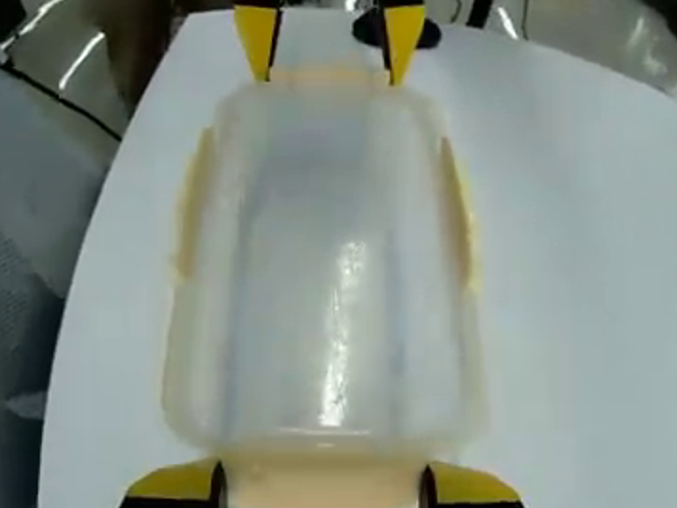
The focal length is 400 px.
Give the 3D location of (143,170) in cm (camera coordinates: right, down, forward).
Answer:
(-16.6, -7.5, 31.4)

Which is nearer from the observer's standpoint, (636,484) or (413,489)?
(413,489)

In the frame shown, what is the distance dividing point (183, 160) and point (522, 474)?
354 millimetres

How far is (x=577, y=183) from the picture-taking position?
33.9 centimetres

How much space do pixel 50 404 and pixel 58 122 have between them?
0.230 metres

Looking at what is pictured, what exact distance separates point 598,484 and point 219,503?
27.8cm

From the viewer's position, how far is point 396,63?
0.633 ft

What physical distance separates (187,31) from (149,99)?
0.136 metres

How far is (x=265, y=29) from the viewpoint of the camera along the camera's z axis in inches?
6.94

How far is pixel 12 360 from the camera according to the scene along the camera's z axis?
0.230 m

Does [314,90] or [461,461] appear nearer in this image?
[314,90]

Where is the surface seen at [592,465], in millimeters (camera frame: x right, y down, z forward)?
(188, 147, 220)

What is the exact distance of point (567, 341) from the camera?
264 millimetres

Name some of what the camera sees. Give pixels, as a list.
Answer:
- container [320,263]

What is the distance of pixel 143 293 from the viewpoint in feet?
0.859

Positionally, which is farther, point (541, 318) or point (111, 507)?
point (541, 318)

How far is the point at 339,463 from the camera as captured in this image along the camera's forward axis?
11.6cm

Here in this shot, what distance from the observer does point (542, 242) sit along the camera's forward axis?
0.994ft
